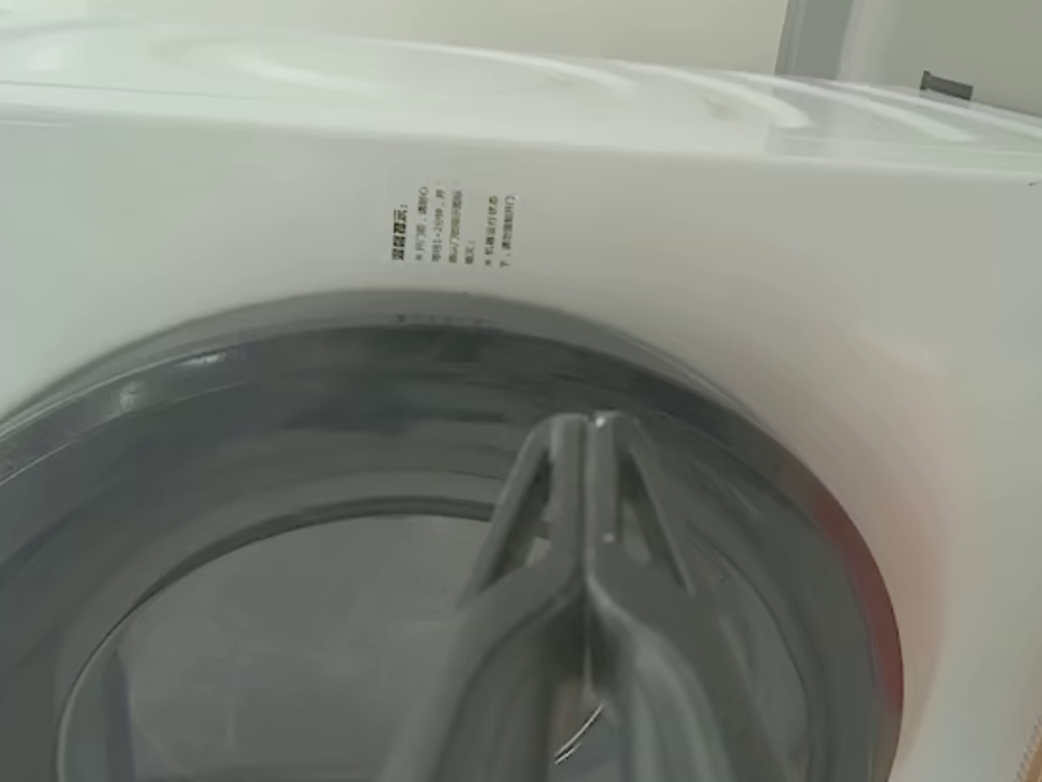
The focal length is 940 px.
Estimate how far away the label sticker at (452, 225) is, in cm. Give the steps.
Real size ≈ 4.9 cm
Opposite edges: (388, 220), (514, 230)
Size in the image = √((514 − 388)² + (230 − 220)²) = 126 px
Distance from the camera = focal length × real size ÷ size in the image = 940 × 4.9 ÷ 126 = 36.6 cm
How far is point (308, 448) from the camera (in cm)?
37.5
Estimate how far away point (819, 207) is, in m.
0.403
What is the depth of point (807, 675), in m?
0.456
